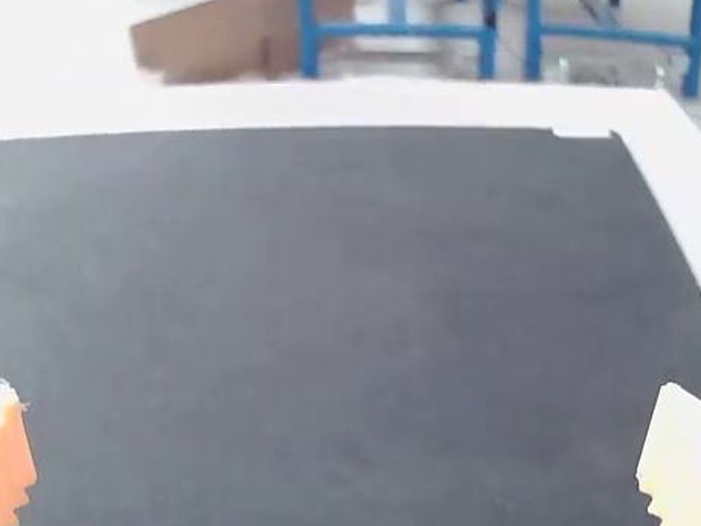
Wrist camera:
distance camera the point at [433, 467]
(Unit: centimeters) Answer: 48.5
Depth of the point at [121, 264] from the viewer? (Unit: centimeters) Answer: 68.4
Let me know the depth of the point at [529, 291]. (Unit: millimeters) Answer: 640
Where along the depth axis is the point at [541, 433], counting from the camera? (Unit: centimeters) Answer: 50.6
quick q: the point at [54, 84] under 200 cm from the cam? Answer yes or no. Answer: no
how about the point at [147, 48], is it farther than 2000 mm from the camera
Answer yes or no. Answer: yes
